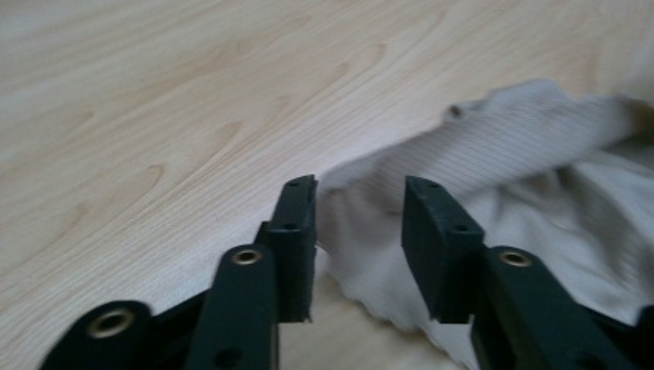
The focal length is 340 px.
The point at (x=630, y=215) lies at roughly 0.15 meters from the camera.
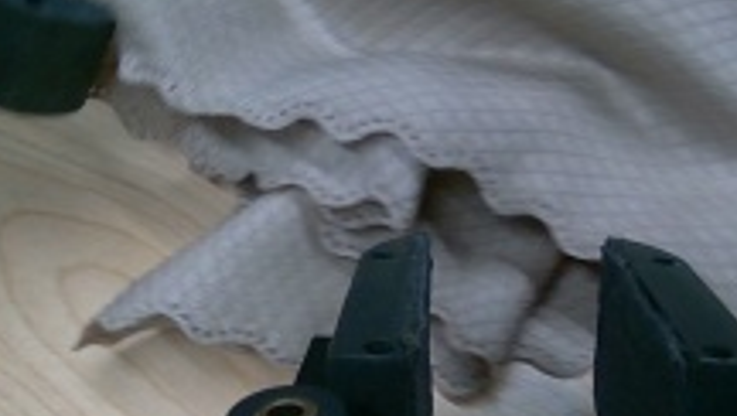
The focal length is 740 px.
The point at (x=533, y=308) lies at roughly 0.10 meters from the camera.
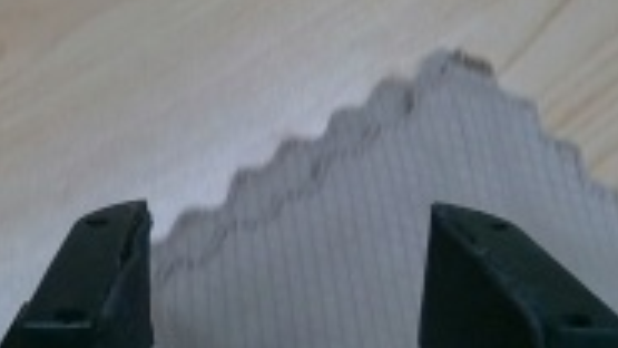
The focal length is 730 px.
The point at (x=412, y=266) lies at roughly 0.15 meters from the camera.
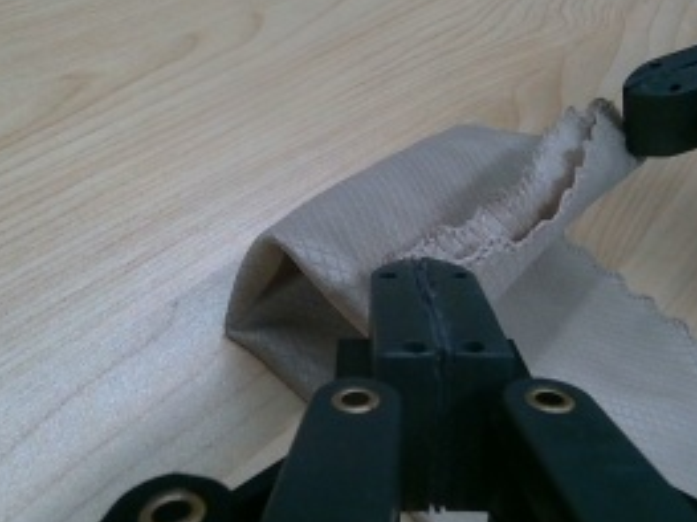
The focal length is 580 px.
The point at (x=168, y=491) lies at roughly 0.06 meters from the camera.
